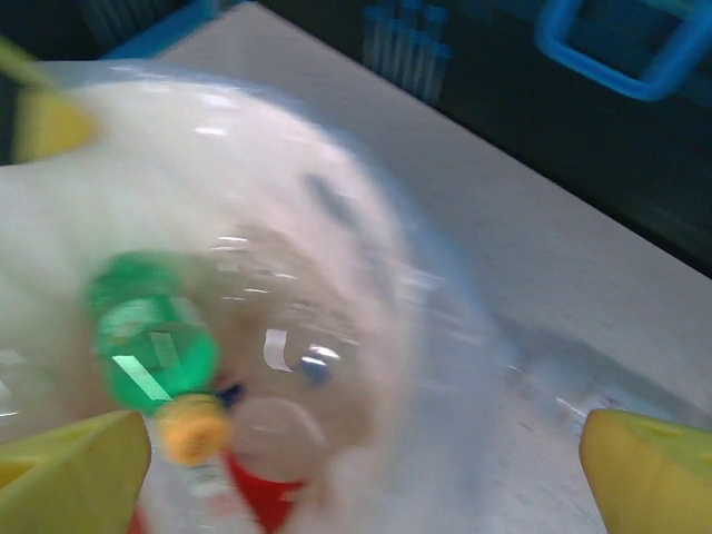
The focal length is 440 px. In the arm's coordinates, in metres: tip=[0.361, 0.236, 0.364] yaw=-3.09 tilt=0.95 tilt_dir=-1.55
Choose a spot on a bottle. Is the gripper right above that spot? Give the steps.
Bottle: pixel (157, 350)
Going straight down, the gripper lands at: (351, 486)
Error right in the picture ~ -0.111 m
Error up in the picture ~ 0.062 m
Picture right, in the arm's axes = (cos(yaw), sin(yaw)) = (cos(-3.09), sin(-3.09)) = (-0.999, -0.052)
Picture up, in the arm's axes = (-sin(yaw), cos(yaw)) = (0.052, -0.999)
Move = error right * picture right + error up * picture up = -0.111 * (-0.999, -0.052) + 0.062 * (0.052, -0.999) = (0.114, -0.056) m
Target = tip + move = (0.361, 0.236) + (0.114, -0.056) = (0.475, 0.180) m
Distance to move = sqrt(0.114**2 + (-0.056)**2) = 0.127 m
Lined up (within 0.02 m)? 0.127 >= 0.02, so no
